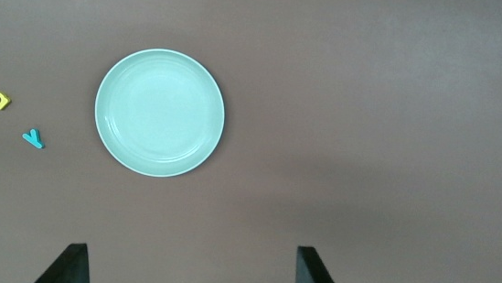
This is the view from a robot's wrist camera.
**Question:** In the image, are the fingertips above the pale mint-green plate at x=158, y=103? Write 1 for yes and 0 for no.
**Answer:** 0

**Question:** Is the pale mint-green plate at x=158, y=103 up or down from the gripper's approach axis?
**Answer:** up

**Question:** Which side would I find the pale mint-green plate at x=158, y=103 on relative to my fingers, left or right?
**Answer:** left

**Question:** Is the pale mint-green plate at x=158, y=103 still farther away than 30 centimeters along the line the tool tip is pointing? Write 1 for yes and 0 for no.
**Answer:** 1

